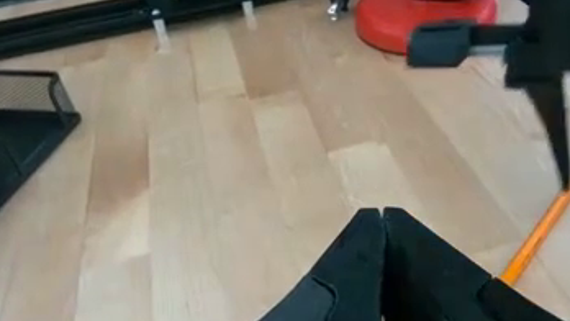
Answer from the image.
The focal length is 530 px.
Question: Need depth of point (202, 197) from the camera. Answer in a sentence.
Answer: Relative to the camera, point (202, 197) sits at a depth of 0.400 m.

Question: which is nearer, point (130, 267) or point (434, 95)
Answer in a sentence.
Answer: Between point (130, 267) and point (434, 95), the one more in the foreground is point (130, 267).

Question: Let me know the depth of point (154, 12). Answer in a sentence.
Answer: The estimated depth of point (154, 12) from the camera is 0.623 m.

Question: Tell me: point (470, 195) or point (551, 293), which is nearer the camera? Answer in a sentence.
Answer: Weighing point (470, 195) against point (551, 293) for camera distance, the nearer is point (551, 293).

Question: Depth reading at point (487, 182)? Answer in a sentence.
Answer: From the look of it, point (487, 182) is 0.368 m from the camera.

